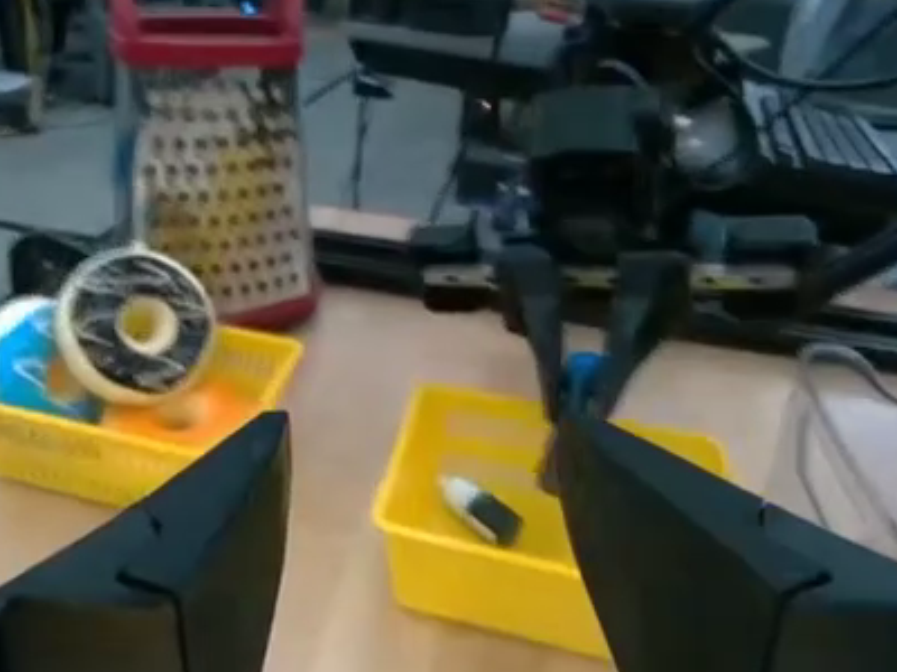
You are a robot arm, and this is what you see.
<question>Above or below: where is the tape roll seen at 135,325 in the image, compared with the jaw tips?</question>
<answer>Above</answer>
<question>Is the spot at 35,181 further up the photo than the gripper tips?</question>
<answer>Yes</answer>
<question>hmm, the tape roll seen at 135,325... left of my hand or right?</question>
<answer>Left</answer>
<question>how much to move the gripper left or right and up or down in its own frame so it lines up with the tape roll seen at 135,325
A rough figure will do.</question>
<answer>Left 12 centimetres / down 8 centimetres</answer>
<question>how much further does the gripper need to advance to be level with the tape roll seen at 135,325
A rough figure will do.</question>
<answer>26 centimetres</answer>
